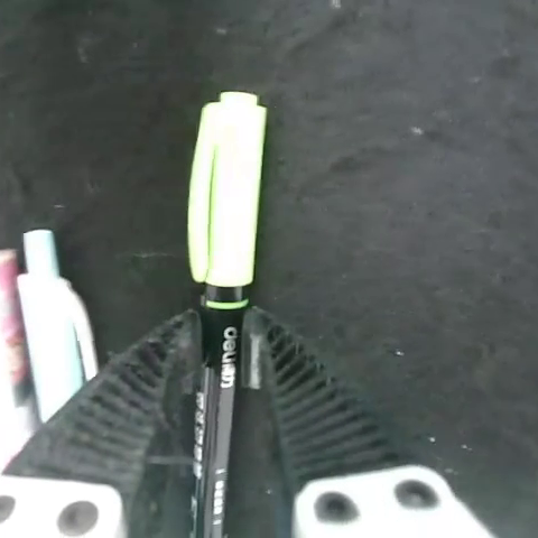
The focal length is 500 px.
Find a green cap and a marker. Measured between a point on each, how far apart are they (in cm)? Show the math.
Green cap: at (230, 139), depth: about 11.4 cm
Marker: at (61, 346), depth: about 12.4 cm
Difference across the image: about 6.4 cm
Depth difference = 12.4 - 11.4 = 1.0 cm
Distance = sqrt(difference across the image^2 + depth difference^2) = sqrt(6.4^2 + 1.0^2) = 6.5 cm
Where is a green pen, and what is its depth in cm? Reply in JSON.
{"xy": [225, 182], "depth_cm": 11.7}
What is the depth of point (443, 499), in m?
0.078
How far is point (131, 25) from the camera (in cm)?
11.0
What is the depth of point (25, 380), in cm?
12.8
